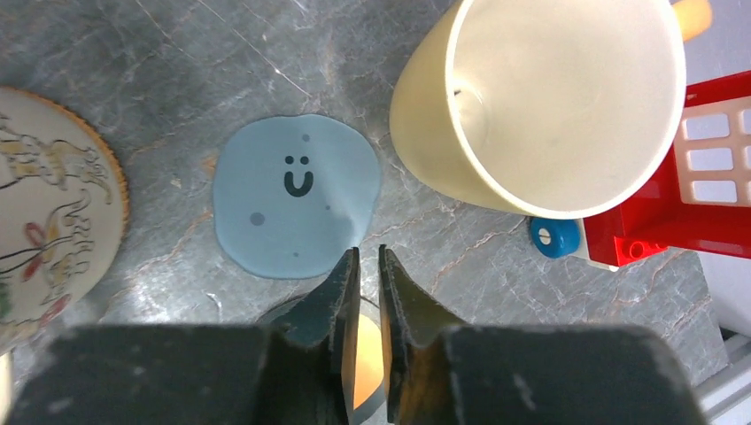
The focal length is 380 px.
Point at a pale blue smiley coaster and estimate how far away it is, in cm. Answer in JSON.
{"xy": [298, 170], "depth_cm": 19.4}
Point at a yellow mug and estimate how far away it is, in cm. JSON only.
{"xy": [540, 90], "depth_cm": 16.8}
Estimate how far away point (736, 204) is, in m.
0.16
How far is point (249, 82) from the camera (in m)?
0.19
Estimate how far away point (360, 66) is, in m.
0.20
